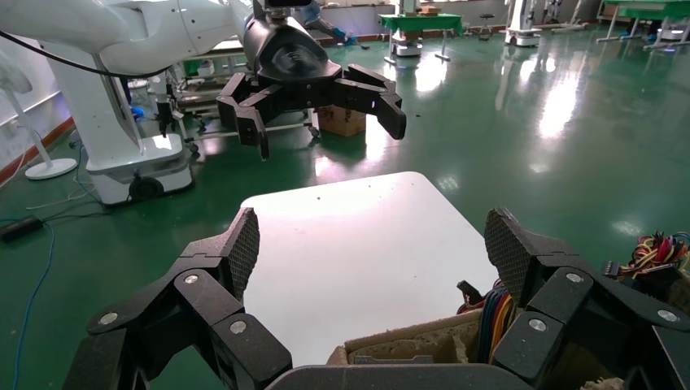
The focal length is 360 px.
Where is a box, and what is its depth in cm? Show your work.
Pixel: (341, 121)
Opposite edges: (318, 116), (366, 127)
Span in the image = √((366 − 318)² + (127 − 116)²) = 49 px
Real span ≈ 41.8 cm
Depth = focal length × real span / span in the image = 360 × 41.8 / 49 = 307.1 cm
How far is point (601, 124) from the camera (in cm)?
290.1
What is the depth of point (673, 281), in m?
0.356
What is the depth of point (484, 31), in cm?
581.9
